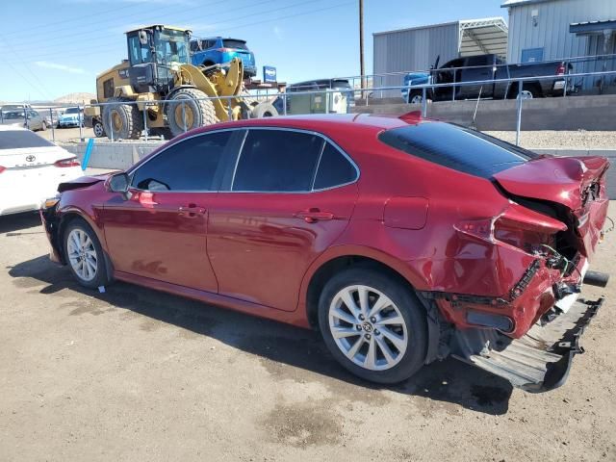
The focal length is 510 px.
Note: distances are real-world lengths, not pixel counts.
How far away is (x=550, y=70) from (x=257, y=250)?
16037 mm

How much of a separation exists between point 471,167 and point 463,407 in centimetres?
139

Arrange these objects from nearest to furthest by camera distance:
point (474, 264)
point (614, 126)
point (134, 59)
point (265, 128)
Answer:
point (474, 264)
point (265, 128)
point (614, 126)
point (134, 59)

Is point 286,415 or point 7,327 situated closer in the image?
point 286,415

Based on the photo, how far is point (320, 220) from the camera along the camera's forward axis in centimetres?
322

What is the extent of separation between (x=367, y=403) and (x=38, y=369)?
2.25 metres

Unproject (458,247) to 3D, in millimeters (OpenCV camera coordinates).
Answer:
(796, 89, 2711)

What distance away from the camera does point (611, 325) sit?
12.7 feet

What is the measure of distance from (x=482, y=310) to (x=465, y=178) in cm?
73

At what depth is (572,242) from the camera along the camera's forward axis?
299 cm

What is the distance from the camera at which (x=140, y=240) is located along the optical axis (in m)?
4.36

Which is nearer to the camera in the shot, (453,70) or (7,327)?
(7,327)

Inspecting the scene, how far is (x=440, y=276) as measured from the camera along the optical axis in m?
2.78

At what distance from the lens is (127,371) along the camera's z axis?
136 inches

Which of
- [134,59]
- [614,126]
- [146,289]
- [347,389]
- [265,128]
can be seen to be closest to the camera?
[347,389]

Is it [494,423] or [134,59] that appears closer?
[494,423]

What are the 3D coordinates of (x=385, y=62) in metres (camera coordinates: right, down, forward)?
(4.77, -10.39, 31.58)

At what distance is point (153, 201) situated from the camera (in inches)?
165

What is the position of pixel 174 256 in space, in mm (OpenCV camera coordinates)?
(-1068, 204, 4113)

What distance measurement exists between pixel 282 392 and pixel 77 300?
101 inches

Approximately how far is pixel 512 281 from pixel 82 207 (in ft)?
12.7

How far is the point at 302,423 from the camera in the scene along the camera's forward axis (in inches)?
113

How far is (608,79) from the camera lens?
58.3ft
